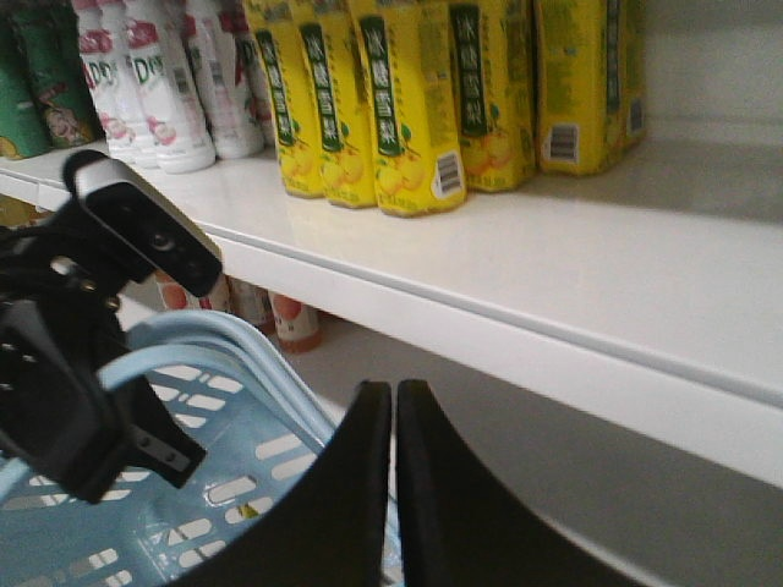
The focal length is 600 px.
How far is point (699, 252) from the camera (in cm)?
34.9
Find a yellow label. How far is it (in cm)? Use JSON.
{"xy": [270, 21], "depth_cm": 46.9}
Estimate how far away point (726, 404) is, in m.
0.241
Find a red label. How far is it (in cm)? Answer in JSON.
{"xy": [142, 33], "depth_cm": 63.3}
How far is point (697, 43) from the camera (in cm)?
51.4
